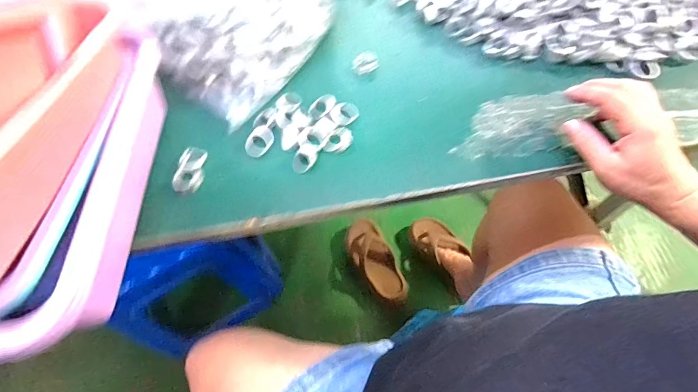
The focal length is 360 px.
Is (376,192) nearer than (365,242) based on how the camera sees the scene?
Yes

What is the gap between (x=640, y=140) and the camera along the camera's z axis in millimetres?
293

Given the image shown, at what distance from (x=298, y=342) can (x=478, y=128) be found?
35.6cm

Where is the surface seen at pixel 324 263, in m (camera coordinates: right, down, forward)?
(-0.072, 0.195, 1.035)

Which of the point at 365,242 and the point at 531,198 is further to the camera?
the point at 365,242

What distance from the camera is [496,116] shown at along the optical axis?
1.267 ft

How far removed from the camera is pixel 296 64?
428 mm

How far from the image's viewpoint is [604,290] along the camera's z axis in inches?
15.90

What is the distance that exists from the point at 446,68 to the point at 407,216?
2.416 feet

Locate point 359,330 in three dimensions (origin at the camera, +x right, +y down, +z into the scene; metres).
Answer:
(0.028, 0.361, 0.956)

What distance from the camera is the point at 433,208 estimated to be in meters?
1.107

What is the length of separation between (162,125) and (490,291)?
453mm

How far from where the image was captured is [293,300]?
39.96 inches

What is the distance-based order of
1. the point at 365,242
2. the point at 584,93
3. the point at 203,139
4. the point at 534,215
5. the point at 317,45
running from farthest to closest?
the point at 365,242 → the point at 534,215 → the point at 317,45 → the point at 203,139 → the point at 584,93

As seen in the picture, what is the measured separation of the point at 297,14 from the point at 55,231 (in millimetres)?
331

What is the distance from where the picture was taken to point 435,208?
1.102 meters

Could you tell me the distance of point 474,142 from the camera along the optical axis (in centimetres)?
36.9

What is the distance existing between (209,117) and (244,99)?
0.044m

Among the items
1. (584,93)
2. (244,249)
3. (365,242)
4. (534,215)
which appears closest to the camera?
(584,93)

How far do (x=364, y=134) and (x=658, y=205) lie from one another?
26.9 cm

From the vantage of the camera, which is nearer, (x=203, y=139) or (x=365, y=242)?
(x=203, y=139)

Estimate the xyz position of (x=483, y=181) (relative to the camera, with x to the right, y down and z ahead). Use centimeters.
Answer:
(13.2, -1.4, 35.1)

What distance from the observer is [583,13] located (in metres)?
0.398
